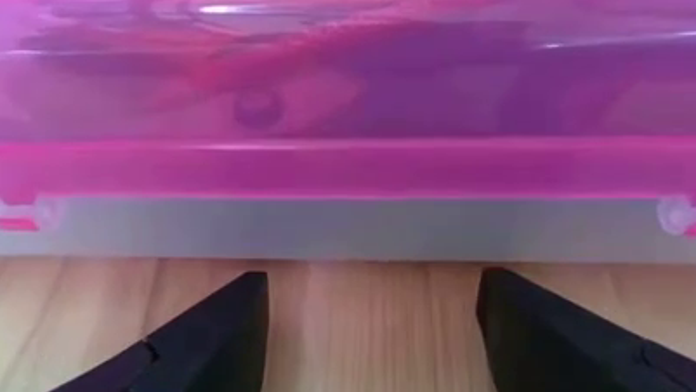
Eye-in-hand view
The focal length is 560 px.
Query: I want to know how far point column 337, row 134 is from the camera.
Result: Around 8.6cm
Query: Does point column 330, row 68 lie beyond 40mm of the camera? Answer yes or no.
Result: Yes
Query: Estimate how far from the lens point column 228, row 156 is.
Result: Around 8.8cm
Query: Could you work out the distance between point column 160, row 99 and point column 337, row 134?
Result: Around 2.7cm
